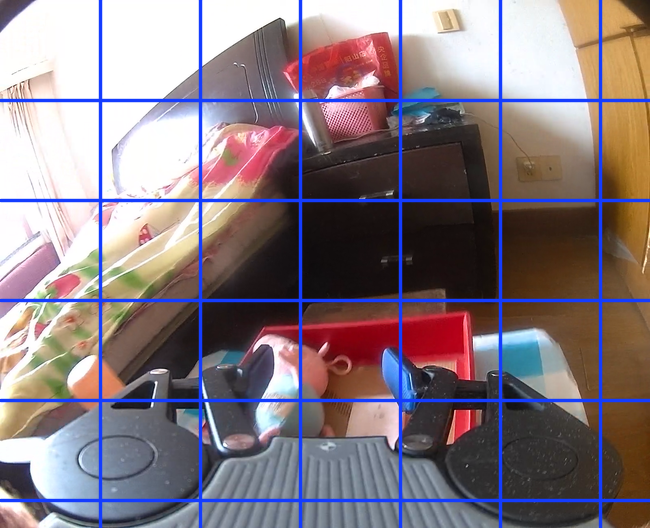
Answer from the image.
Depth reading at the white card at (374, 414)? 298 millimeters
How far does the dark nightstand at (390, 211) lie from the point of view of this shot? 720 millimeters
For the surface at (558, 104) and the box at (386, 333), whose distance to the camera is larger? The surface at (558, 104)
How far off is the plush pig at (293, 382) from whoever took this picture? 299 millimeters
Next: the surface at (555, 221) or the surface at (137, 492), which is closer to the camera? The surface at (137, 492)
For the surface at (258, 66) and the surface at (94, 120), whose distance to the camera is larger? The surface at (94, 120)
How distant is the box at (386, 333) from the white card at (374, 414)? 102 millimeters
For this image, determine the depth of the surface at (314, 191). 779 millimeters
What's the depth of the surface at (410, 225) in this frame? 721 millimeters
